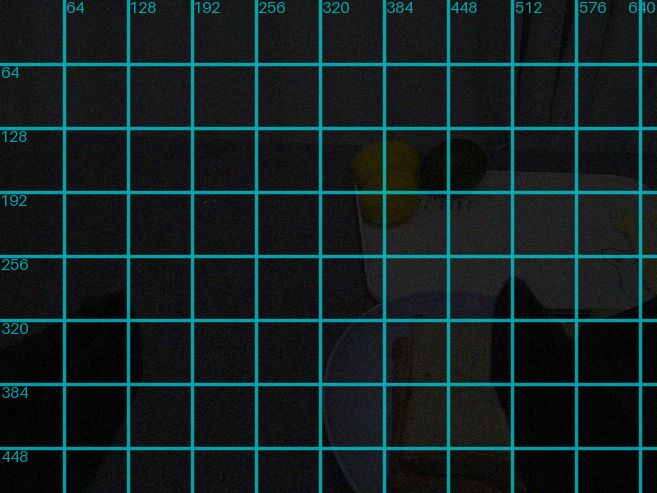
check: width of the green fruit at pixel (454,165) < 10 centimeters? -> Yes.
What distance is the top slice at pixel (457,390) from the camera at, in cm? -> 34.9
